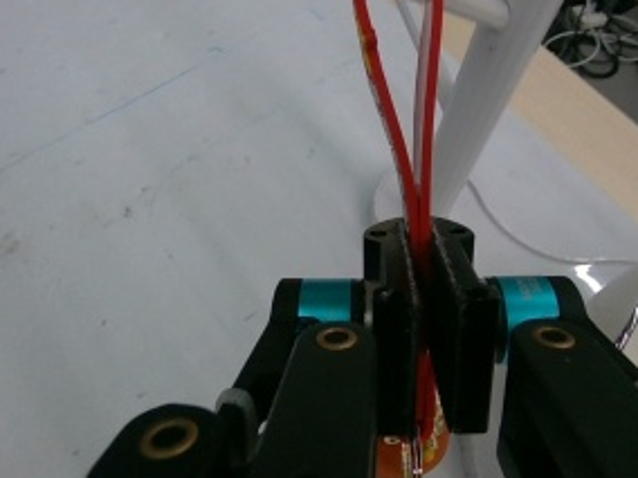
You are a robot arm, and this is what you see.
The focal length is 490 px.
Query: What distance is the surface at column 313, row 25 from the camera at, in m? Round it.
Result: That's 0.30 m.
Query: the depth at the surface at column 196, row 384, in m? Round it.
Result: 0.22 m.
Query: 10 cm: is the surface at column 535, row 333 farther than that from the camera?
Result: No
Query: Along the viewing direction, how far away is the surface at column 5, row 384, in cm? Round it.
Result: Somewhere near 22 cm.
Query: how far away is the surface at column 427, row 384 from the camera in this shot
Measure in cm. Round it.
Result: I'd say 10 cm.
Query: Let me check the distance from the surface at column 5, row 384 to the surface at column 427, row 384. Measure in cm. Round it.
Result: The distance is about 20 cm.
